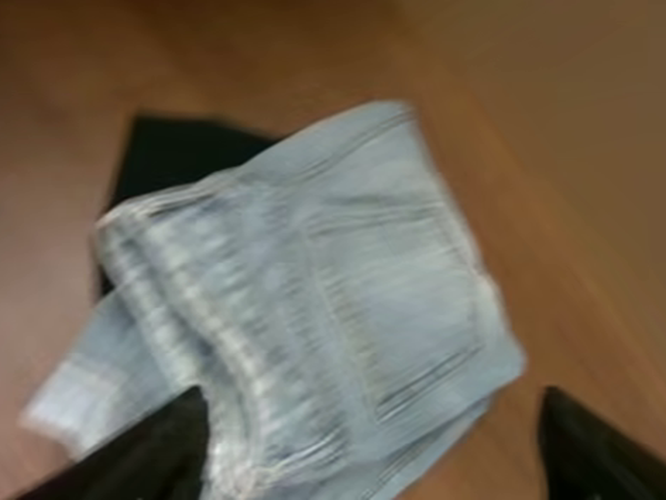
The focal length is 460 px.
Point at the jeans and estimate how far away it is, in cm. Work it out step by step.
Location: (335, 302)
Edge pixels: (51, 435), (480, 258)
Span in the image = √((480 − 51)² + (435 − 258)²) = 464 px
Actual span ≈ 30.6 cm
Distance = focal length × actual span / span in the image = 460 × 30.6 / 464 = 30.3 cm
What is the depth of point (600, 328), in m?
0.515
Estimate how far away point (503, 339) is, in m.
0.353
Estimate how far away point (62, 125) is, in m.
0.324
